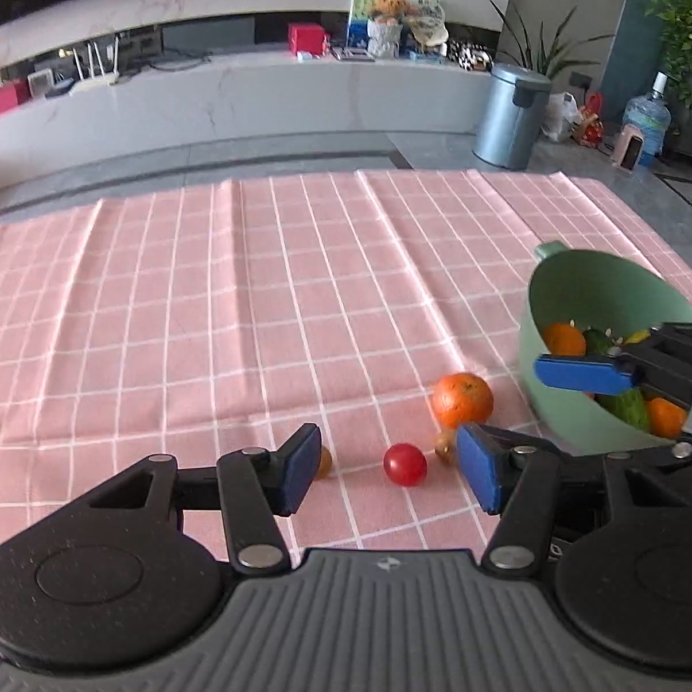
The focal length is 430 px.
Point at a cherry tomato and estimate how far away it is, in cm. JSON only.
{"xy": [403, 462], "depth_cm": 25.7}
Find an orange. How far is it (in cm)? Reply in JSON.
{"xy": [461, 397], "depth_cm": 28.1}
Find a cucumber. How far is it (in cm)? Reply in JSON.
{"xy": [626, 405], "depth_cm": 25.7}
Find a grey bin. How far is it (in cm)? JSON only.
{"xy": [518, 97], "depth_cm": 134.8}
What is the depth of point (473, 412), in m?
0.280
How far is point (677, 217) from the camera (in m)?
1.631
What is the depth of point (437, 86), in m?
1.563
